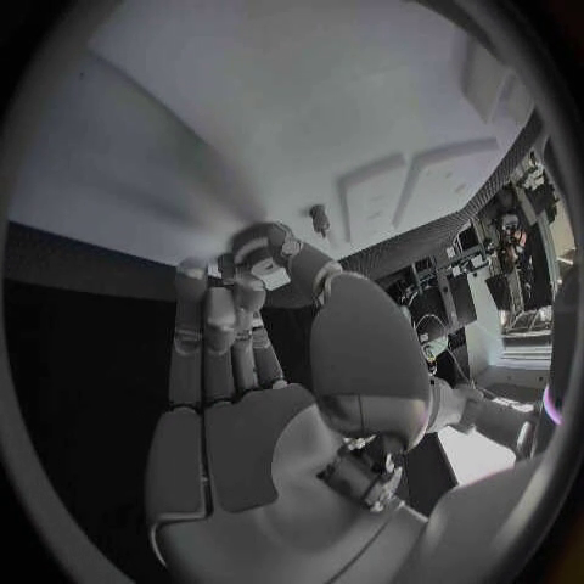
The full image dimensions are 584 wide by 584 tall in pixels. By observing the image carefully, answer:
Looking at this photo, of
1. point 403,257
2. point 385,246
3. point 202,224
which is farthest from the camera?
point 403,257

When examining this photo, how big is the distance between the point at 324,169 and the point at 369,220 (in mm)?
87

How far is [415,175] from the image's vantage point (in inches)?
3.93

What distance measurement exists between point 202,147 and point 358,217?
0.135m

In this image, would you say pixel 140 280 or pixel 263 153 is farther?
pixel 140 280

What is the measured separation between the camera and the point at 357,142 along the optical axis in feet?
0.246

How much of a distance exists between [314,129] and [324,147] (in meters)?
0.014

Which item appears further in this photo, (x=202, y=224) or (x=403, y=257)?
(x=403, y=257)

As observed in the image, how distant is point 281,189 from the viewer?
0.335ft

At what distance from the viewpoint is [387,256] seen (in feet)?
1.100

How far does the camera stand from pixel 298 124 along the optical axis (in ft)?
0.204

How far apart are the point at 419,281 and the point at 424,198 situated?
43.48 inches

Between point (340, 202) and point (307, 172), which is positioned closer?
point (307, 172)

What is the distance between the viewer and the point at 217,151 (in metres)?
0.065

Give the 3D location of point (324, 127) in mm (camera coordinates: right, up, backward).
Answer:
(18, 65, -65)

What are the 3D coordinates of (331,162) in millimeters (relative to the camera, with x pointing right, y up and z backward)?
(28, 64, -89)

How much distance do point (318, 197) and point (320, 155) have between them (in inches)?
1.44

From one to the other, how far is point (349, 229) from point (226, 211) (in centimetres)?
12.4

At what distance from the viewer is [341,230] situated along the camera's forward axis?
0.175m

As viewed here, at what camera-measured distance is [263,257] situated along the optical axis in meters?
0.141

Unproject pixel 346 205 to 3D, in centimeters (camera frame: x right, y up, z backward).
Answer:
(4.9, 5.8, -12.5)

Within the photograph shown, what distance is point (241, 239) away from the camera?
0.133 metres

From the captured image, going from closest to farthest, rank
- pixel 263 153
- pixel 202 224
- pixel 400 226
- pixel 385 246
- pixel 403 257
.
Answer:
pixel 263 153 → pixel 202 224 → pixel 400 226 → pixel 385 246 → pixel 403 257
